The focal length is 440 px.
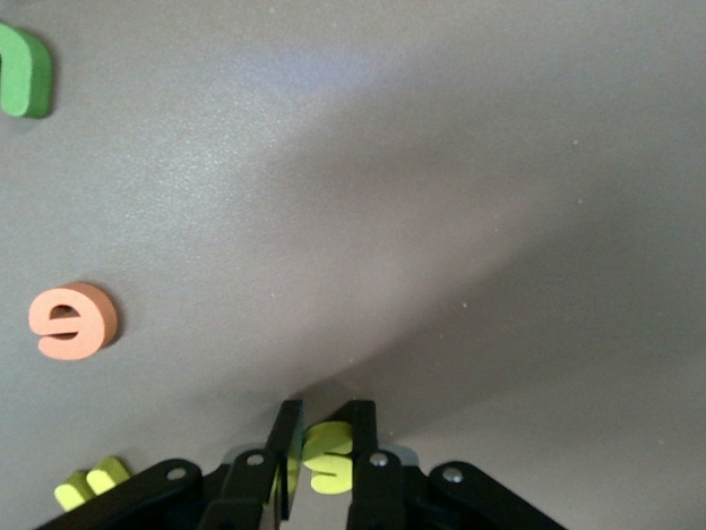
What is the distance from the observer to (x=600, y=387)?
0.154 m

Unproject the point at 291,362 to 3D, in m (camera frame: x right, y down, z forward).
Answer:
(-0.022, 0.035, 0.156)

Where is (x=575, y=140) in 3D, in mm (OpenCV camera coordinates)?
(70, -39, 136)

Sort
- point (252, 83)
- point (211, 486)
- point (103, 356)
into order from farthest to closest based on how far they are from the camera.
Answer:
point (103, 356) > point (252, 83) > point (211, 486)

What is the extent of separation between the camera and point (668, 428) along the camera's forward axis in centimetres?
15.7

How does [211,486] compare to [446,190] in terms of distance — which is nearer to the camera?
[211,486]

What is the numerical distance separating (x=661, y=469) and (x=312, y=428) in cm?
13.2

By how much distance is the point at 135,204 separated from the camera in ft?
0.474

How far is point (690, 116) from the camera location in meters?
0.133

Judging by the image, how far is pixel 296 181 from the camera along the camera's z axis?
0.141m

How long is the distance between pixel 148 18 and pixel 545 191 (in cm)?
13.4

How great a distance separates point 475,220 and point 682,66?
0.076 metres

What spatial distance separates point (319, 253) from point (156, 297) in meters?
0.059

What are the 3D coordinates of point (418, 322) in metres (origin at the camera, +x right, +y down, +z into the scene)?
(0.022, 0.020, 0.151)

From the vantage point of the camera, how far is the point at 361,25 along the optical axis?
131 millimetres

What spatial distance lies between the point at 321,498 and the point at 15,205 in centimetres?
15.1

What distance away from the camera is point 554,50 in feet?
0.428

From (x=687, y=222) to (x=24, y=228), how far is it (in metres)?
0.220

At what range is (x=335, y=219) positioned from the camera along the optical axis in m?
0.144

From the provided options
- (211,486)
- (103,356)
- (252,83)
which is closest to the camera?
(211,486)

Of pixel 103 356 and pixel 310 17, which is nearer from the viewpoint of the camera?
pixel 310 17

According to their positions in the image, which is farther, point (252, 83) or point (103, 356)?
point (103, 356)

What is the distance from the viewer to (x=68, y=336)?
14.9cm
